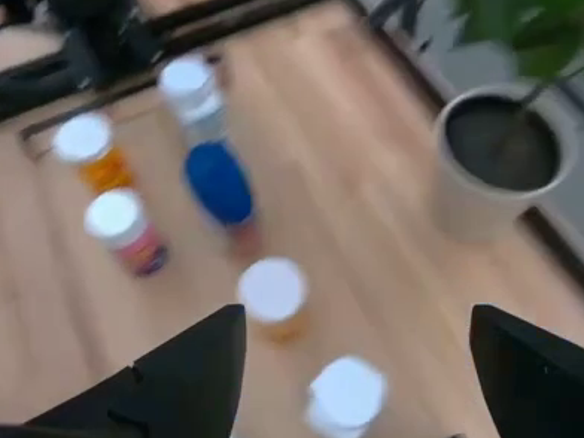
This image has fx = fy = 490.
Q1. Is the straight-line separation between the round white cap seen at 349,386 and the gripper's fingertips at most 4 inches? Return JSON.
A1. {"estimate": false}

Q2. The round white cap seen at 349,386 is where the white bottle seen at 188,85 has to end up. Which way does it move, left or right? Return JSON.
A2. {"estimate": "right"}

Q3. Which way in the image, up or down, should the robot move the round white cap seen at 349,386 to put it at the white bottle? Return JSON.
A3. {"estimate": "up"}

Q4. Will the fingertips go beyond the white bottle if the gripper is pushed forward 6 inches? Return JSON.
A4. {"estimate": false}

